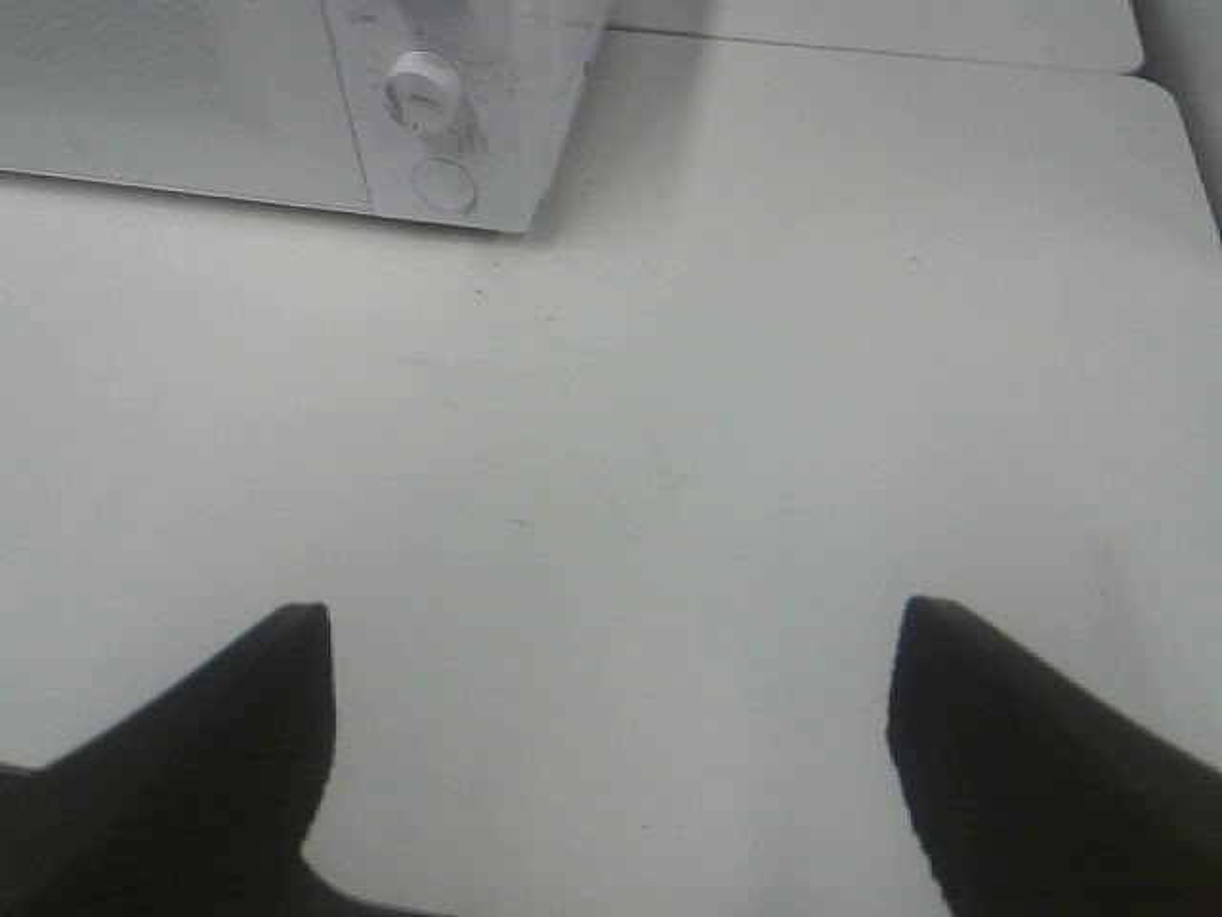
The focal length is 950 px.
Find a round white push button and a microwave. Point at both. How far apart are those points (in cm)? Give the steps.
Round white push button: pixel (443, 182), depth ~ 52.8 cm
Microwave: pixel (401, 109), depth ~ 47.4 cm
Offset in the image plane ~ 2.5 cm
Depth offset = 52.8 - 47.4 = 5.4 cm
Straight-line distance = sqrt(offset in the image plane**2 + depth offset**2) = sqrt(2.5**2 + 5.4**2) = 6.0 cm
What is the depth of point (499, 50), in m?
0.458
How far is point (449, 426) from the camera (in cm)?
48.2
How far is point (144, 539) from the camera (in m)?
0.443
